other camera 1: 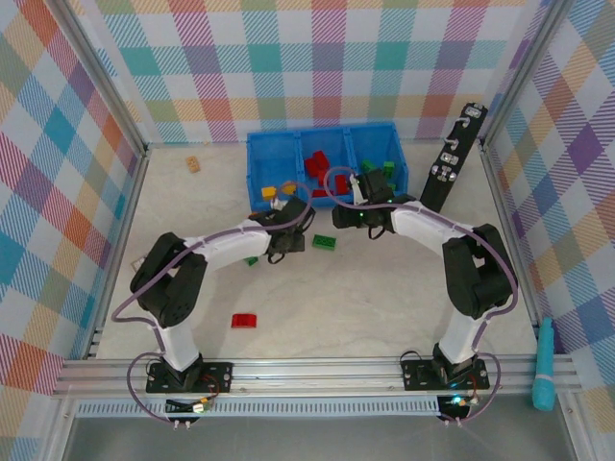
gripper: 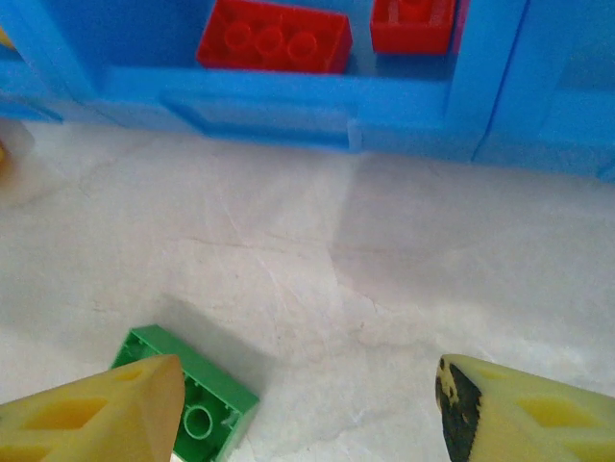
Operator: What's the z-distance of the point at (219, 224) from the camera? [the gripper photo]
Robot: Approximately 187 millimetres.
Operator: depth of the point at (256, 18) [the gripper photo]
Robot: Approximately 170 millimetres.
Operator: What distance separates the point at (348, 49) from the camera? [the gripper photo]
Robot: Approximately 169 millimetres.
